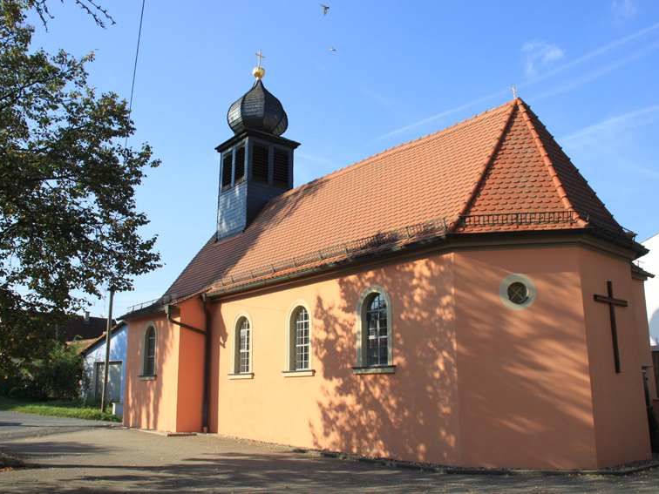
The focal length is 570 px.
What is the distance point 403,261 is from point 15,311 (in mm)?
7406

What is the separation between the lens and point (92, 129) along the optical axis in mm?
11158

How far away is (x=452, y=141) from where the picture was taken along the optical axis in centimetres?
1430

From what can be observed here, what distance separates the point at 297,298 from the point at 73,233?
5.39 m

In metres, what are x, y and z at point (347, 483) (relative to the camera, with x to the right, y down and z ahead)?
(0.28, 3.71, 8.89)

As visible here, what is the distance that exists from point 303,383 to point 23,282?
20.8 feet

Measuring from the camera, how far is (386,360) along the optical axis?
38.9 feet

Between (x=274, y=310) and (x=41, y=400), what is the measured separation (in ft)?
79.7

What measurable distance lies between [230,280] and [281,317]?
3.09 m

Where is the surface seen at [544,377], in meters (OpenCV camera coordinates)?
(3.77, 2.29, 9.88)

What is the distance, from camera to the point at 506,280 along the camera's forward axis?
34.2 ft

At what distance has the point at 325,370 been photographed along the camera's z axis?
12.9 meters

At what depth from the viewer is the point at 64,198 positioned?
1104cm

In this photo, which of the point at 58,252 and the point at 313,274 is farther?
the point at 313,274

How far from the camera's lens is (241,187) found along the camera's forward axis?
21142 mm

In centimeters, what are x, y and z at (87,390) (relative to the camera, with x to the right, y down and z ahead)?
(-1365, 812, 3224)

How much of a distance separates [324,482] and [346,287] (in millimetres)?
4756

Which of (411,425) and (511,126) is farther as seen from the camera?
(511,126)

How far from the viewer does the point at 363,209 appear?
14.5 meters

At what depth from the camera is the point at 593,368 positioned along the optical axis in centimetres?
996
